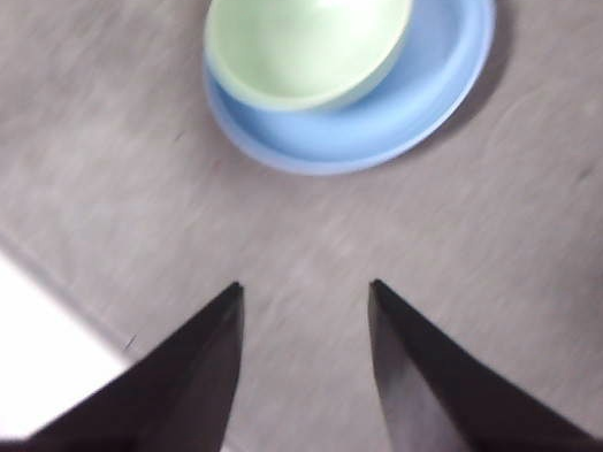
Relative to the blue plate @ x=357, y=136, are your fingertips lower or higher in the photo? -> In the photo, the fingertips appear lower than the blue plate @ x=357, y=136.
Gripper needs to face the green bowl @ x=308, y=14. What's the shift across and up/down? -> That's 0.4 centimeters to the right and 4.4 centimeters up.
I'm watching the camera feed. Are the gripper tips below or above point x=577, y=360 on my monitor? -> In the image, the gripper tips are above point x=577, y=360.
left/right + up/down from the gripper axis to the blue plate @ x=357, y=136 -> The in-plane displacement from the gripper axis to the blue plate @ x=357, y=136 amounts to 3.6 centimeters to the right and 3.0 centimeters down.
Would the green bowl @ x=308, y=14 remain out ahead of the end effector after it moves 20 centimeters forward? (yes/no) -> yes
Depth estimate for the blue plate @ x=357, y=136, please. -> It's 35.0 centimeters away.
